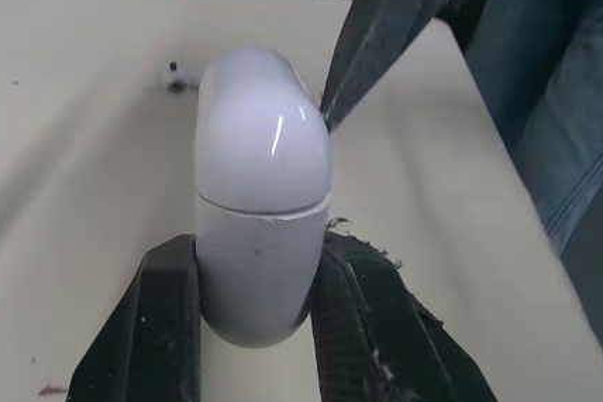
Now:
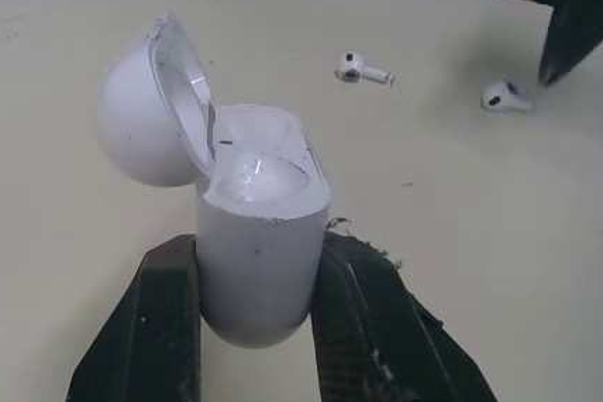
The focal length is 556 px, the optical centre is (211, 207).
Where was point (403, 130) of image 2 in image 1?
hidden
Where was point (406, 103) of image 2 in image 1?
hidden
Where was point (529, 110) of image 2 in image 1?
hidden
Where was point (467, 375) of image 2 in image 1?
on the gripper
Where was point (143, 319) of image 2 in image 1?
on the gripper
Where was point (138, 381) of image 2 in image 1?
on the gripper
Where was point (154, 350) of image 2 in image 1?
on the gripper
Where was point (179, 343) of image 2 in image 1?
on the gripper
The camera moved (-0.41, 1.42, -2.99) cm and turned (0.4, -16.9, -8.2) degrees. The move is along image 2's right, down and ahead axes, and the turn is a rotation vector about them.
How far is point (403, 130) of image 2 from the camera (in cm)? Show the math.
Same point in image 1: hidden, so can't triangulate
Depth ≈ 28.1 cm
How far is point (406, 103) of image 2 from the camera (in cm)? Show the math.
Same point in image 1: hidden, so can't triangulate
Depth ≈ 30.5 cm
